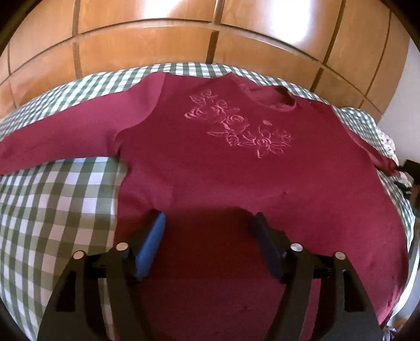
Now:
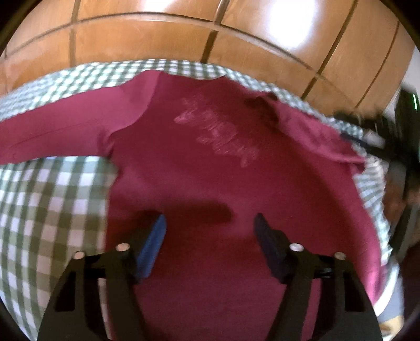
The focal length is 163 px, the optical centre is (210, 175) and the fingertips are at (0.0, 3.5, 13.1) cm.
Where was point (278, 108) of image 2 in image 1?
[288, 101]
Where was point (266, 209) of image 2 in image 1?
[281, 202]
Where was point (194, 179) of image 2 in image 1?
[206, 172]
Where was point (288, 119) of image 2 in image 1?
[299, 110]
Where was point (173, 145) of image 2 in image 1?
[183, 141]
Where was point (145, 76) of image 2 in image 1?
[151, 79]
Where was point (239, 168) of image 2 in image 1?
[252, 159]
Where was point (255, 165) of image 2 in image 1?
[269, 155]
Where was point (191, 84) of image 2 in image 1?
[198, 83]
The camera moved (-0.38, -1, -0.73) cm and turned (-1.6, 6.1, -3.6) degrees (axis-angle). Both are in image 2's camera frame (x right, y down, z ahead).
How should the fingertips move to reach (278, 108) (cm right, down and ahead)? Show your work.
In image 1: (288, 101)
Lens distortion: too large to triangulate
Depth by eye ≈ 24.1 cm
Right of the camera ≈ 11.6 cm
Down from the camera ≈ -11.3 cm
From the fingertips = (right, down, depth) - fingertips = (11.6, -11.3, 24.1) - (0.0, 3.5, 13.1) = (11.6, -14.8, 11.0) cm
Between the fingers? no
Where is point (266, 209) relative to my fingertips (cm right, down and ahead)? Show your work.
In image 1: (281, 202)
Lens distortion: small
With the camera's turn undone = (281, 202) rotated by (1.6, -6.1, 3.6) degrees = (259, 200)
Shift in y = 200 - 209 = -9 px, too small to triangulate
Depth by eye ≈ 14.6 cm
Right of the camera ≈ 5.4 cm
Down from the camera ≈ 3.2 cm
From the fingertips = (right, down, depth) - fingertips = (5.4, 3.2, 14.6) - (0.0, 3.5, 13.1) = (5.4, -0.3, 1.5) cm
Between the fingers? no
